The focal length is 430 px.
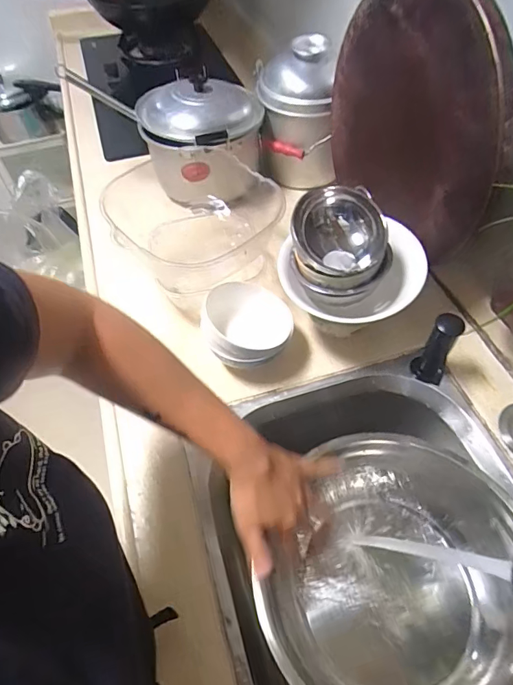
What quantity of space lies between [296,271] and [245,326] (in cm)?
14.1

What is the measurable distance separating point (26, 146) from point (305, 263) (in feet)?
5.345

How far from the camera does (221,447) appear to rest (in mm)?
415

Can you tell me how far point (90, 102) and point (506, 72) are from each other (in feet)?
2.376

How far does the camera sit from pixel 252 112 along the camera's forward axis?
2.750ft

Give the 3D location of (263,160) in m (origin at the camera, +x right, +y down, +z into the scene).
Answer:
(0.016, -0.381, 0.908)

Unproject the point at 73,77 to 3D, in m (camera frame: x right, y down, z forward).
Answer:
(-0.333, -0.482, 0.787)

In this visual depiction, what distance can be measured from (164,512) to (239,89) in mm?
799

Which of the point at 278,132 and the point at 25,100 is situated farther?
the point at 25,100

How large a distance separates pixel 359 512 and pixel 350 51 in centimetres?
71.1

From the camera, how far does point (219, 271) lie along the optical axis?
0.649 m

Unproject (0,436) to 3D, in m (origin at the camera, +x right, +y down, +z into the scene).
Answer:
(-0.128, 0.047, 0.216)

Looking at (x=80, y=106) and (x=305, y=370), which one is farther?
(x=80, y=106)

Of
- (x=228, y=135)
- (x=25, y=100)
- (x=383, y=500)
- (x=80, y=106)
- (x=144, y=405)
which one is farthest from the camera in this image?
(x=25, y=100)

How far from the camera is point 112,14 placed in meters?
1.456

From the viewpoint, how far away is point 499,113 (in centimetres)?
46.0

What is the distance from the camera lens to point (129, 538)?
51.0cm

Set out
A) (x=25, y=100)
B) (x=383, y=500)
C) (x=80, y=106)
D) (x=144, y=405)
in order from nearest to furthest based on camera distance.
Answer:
1. (x=144, y=405)
2. (x=383, y=500)
3. (x=80, y=106)
4. (x=25, y=100)

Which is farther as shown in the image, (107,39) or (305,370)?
(107,39)

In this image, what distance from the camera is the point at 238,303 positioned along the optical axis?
66.6 cm

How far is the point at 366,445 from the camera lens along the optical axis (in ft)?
1.713

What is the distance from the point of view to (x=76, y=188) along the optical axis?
3.277 feet

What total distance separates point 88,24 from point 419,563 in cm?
203.5
